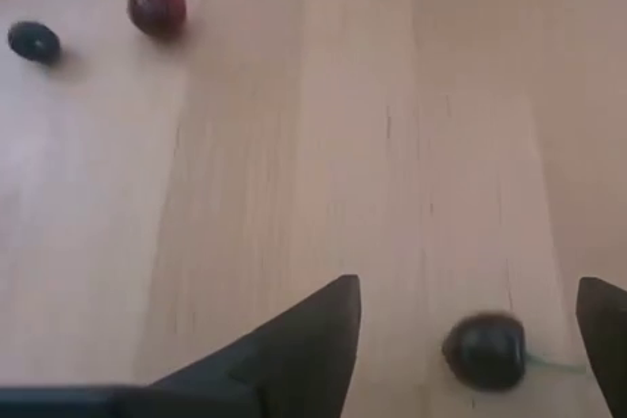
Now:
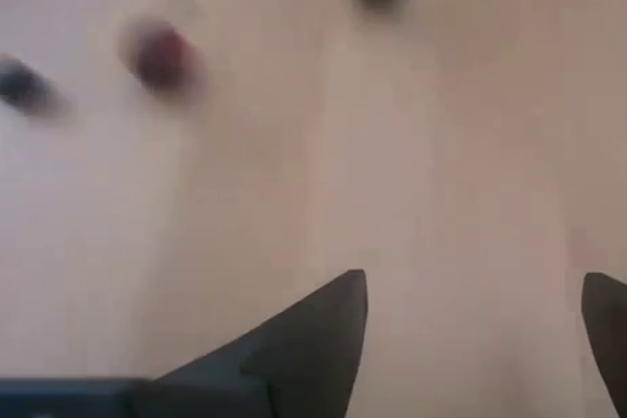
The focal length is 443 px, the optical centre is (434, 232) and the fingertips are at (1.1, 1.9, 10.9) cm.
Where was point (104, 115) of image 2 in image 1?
[109, 65]
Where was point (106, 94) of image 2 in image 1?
[110, 44]
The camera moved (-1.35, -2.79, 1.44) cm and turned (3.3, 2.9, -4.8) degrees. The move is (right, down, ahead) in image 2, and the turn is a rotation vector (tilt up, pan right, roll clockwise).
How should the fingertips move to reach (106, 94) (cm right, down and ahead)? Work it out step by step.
Same point in image 1: (110, 44)
Lens distortion: small
Without the rotation = (110, 44) rotated by (-3.3, -2.9, 4.8) degrees = (99, 39)
Shift in y = 39 - 94 = -55 px
Pixels from centre = 39 - 232 = -193 px
Depth = (focal length × move down - pixels from centre × move ahead) / shift = (443 × (-2.79) - (-193) × 1.44) / (-55) = (-1235.97 - (-277.92)) / (-55) = -958.05 / (-55) = 17.4 cm
Right of the camera ≈ -13.0 cm
Down from the camera ≈ -5.6 cm
From the fingertips = (right, down, depth) - fingertips = (-13.0, -5.6, 17.4) - (1.1, 1.9, 10.9) = (-14.1, -7.5, 6.5) cm
Is that point where the fingertips would close? no
